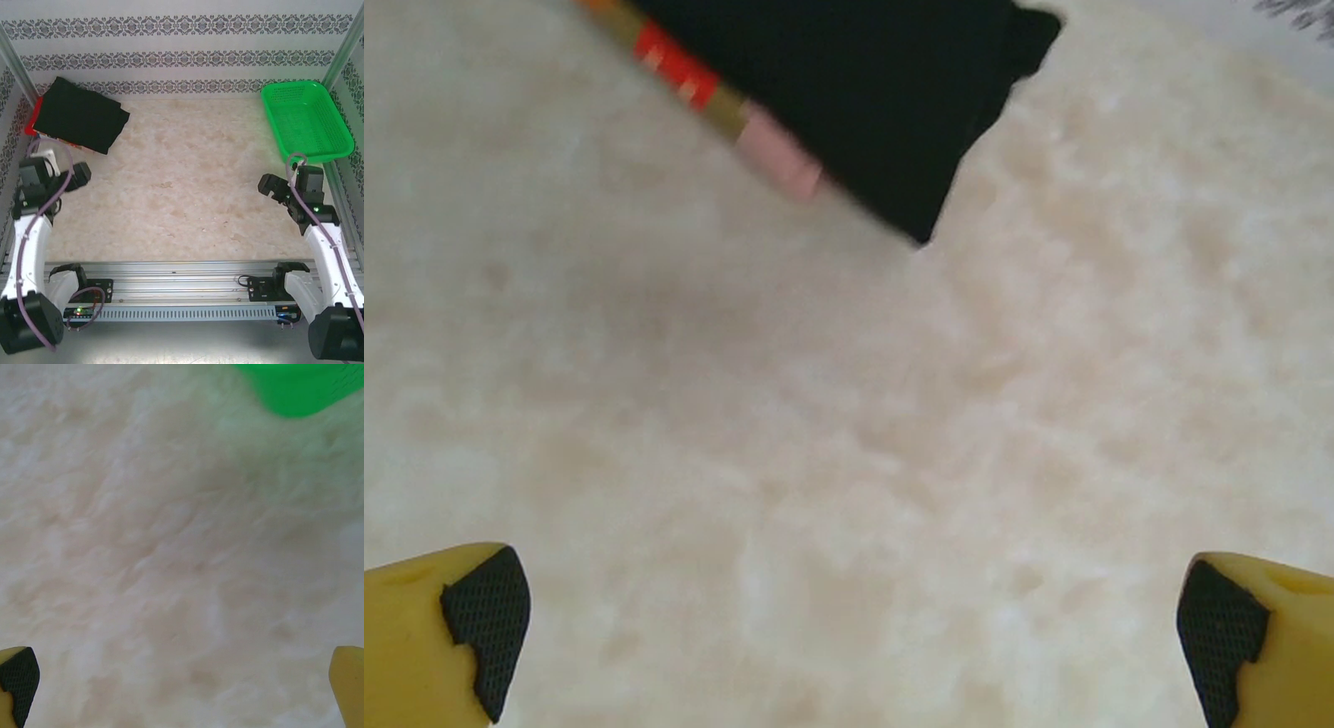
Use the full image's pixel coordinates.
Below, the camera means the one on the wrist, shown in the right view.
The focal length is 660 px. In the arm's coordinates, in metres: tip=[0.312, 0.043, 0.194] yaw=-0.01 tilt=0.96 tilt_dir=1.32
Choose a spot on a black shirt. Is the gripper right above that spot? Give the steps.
Black shirt: at (807, 36)
Where the gripper would land: (695, 634)
Error right in the image ≈ 0.016 m
Error up in the image ≈ 0.249 m
Image right, in the arm's axes = (cos(yaw), sin(yaw)) = (cos(-0.01), sin(-0.01)) = (1.000, -0.010)
Image up, in the arm's axes = (-sin(yaw), cos(yaw)) = (0.010, 1.000)
Move = error right × image right + error up × image up = 0.016 × (1.000, -0.010) + 0.249 × (0.010, 1.000) = (0.018, 0.249) m
Goal = tip + move = (0.312, 0.043) + (0.018, 0.249) = (0.330, 0.292) m
Distance to move = √(0.018² + 0.249²) = 0.250 m
Lined up (within 0.02 m)? 0.250 ≥ 0.02, so no
